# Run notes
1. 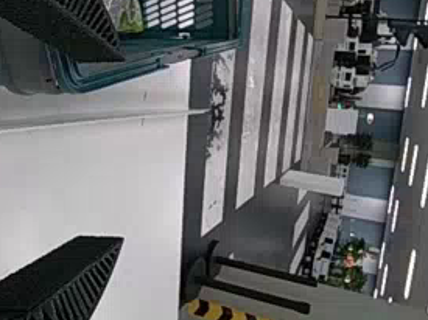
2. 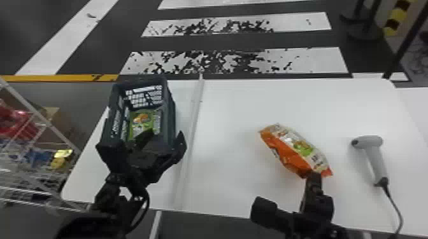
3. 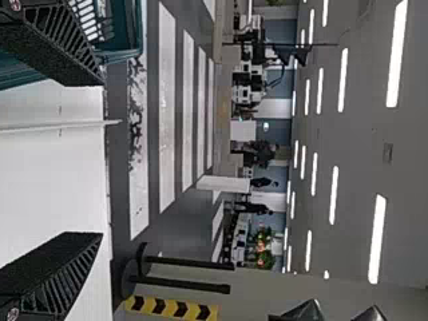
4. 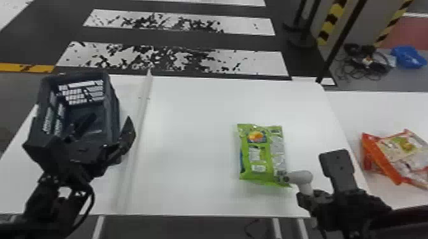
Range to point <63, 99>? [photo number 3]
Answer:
Roughly 0.52 m.
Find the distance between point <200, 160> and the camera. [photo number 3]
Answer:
Roughly 5.19 m.
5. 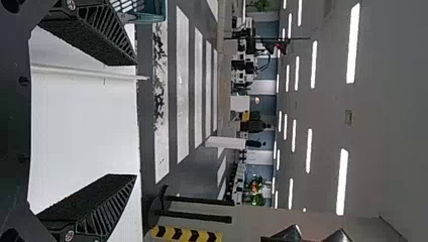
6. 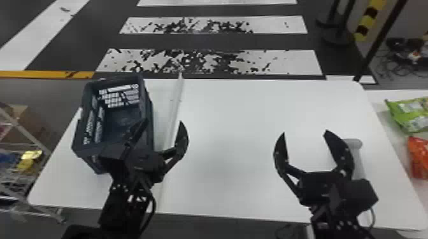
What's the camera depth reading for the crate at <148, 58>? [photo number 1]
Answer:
Roughly 0.28 m.
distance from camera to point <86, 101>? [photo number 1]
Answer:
Roughly 0.45 m.
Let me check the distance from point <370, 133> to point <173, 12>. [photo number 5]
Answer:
Roughly 3.17 m.
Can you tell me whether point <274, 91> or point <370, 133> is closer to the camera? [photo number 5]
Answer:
Point <370, 133>.
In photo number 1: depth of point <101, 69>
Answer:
Roughly 0.23 m.
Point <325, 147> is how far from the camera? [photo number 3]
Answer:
Roughly 7.29 m.
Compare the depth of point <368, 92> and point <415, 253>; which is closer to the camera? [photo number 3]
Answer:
Point <415, 253>.
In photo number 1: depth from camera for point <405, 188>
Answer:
Roughly 9.95 m.
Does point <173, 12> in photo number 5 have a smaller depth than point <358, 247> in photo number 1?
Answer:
Yes.
